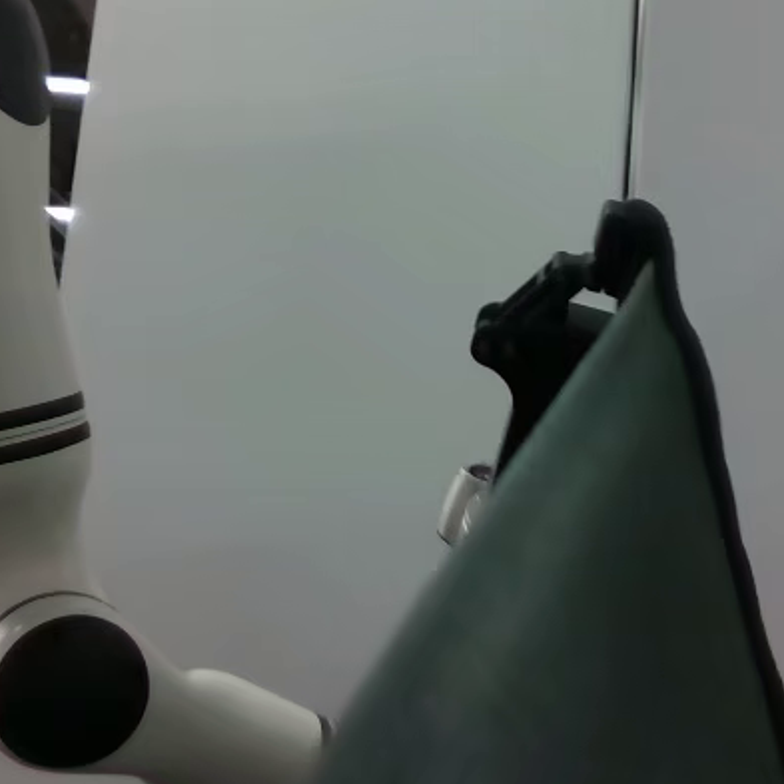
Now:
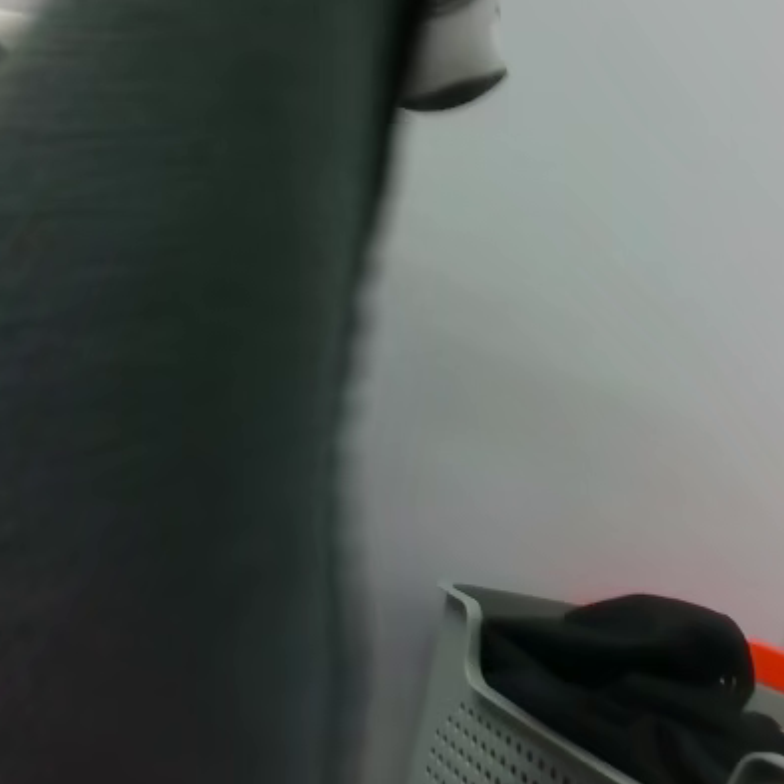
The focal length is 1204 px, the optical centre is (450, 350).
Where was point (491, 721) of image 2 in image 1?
out of view
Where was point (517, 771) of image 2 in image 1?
out of view
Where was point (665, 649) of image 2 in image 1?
out of view
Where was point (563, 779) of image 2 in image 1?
out of view
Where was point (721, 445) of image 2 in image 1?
out of view
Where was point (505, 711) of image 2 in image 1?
out of view
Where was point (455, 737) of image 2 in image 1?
out of view
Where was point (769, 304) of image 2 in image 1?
out of view
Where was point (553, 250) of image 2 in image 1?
out of view
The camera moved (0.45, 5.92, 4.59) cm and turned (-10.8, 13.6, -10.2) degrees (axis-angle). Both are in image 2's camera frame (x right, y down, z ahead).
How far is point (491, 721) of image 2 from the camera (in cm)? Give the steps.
Match in image 1: out of view, so can't triangulate
Estimated depth ≈ 60.6 cm
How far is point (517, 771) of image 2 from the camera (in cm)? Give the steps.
Match in image 1: out of view, so can't triangulate
Estimated depth ≈ 57.9 cm
